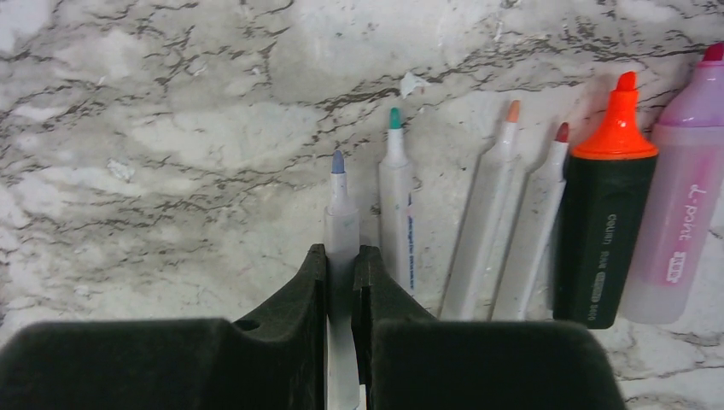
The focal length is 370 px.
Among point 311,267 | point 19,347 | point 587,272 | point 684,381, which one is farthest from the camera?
point 684,381

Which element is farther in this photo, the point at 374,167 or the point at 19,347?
the point at 374,167

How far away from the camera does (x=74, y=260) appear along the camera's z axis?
17.0cm

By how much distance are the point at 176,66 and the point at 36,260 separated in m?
0.119

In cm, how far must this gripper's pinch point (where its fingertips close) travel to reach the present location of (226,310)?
7.0

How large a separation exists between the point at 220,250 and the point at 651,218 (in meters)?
0.170

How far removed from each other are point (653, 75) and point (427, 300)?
4.67 inches

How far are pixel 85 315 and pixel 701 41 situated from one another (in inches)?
10.98

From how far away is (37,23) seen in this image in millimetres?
134

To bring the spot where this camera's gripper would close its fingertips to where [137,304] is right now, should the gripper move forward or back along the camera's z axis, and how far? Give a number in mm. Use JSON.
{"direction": "forward", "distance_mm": 27}

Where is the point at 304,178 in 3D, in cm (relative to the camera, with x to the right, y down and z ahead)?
(-2.4, -1.1, 14.8)

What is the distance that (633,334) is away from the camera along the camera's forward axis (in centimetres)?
16.3

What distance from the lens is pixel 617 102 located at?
4.73 inches

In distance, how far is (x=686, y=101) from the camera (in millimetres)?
120

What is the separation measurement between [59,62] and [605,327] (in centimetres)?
23.9

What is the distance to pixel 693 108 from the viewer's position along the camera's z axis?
0.392 feet

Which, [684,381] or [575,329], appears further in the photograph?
[684,381]

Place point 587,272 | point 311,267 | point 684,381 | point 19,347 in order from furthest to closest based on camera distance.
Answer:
point 684,381, point 587,272, point 311,267, point 19,347

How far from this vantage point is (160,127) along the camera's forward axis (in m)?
0.145

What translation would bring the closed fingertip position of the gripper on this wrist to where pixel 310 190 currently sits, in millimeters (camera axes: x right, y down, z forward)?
(-15, -25, 1)

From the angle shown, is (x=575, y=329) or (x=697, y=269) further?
(x=697, y=269)

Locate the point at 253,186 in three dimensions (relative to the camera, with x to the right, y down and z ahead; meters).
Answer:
(-0.046, -0.009, 0.151)

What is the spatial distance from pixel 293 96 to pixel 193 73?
0.038 meters

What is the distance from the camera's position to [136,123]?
14.5 centimetres

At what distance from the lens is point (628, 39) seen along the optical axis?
123 millimetres

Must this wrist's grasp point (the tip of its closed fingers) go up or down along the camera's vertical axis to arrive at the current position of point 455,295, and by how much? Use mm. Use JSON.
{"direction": "down", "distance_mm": 18}

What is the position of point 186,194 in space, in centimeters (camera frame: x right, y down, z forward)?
(-7.4, -0.6, 15.4)
